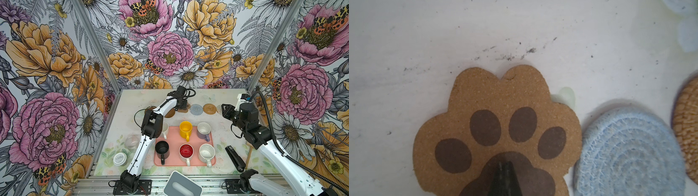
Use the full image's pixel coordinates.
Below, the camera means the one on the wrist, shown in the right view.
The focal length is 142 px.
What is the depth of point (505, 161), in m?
0.099
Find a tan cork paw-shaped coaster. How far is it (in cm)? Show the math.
Pixel: (496, 141)
Edges: (414, 143), (581, 143)
Size in the image = 581 - 414 = 167 px
Real size ≈ 11.9 cm
Distance = focal length × real size / size in the image = 142 × 11.9 / 167 = 10.1 cm
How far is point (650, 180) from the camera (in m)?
0.120
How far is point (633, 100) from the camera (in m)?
0.125
